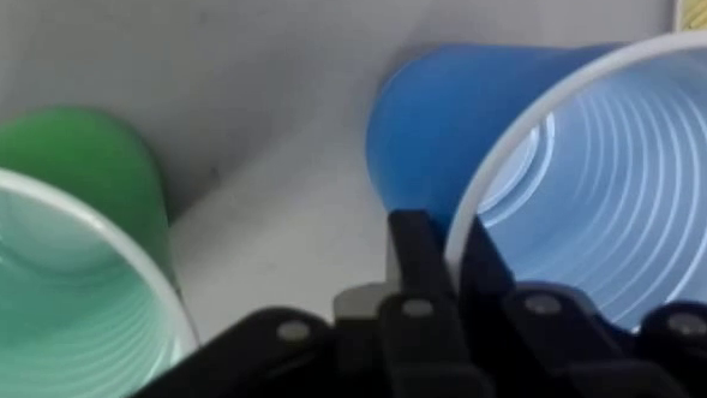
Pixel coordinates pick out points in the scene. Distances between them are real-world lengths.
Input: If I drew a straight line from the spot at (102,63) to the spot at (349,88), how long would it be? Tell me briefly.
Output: About 2.9 inches.
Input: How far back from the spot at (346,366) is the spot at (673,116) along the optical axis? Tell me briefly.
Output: The spot at (673,116) is farther by 3.7 inches.
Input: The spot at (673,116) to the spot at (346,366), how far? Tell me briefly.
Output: I'd say 5.1 inches.
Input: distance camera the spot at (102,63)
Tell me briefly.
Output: It's roughly 9.9 inches from the lens.
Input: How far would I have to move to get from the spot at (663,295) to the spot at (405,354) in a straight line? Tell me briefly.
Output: 4.7 inches or so.
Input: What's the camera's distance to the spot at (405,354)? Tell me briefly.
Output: The camera is 4.5 inches from the spot at (405,354).
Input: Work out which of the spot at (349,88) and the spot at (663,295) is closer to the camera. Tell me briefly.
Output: The spot at (663,295) is closer to the camera.
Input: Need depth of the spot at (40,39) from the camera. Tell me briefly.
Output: 9.7 inches, roughly.
